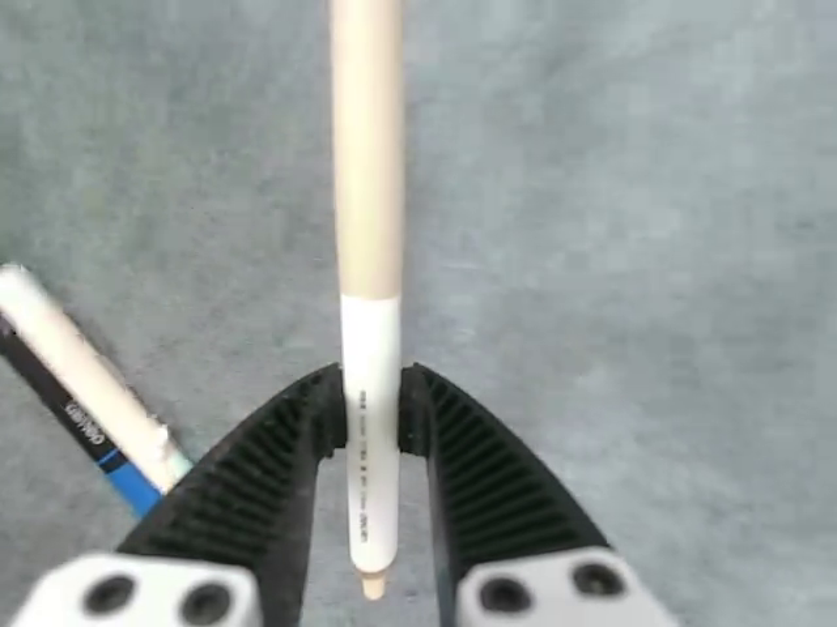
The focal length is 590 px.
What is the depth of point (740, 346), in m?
0.18
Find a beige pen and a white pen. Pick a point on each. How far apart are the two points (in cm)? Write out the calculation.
Beige pen: pixel (368, 196), depth ≈ 10.5 cm
White pen: pixel (66, 354), depth ≈ 16.7 cm
Gap in the image plane ≈ 9.5 cm
Depth gap = 16.7 - 10.5 = 6.2 cm
Straight-line distance = √(gap in the image plane² + depth gap²) = √(9.5² + 6.2²) = 11.3 cm
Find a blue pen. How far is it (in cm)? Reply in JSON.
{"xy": [124, 477], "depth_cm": 18.3}
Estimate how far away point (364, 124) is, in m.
0.10
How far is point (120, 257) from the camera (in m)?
0.17
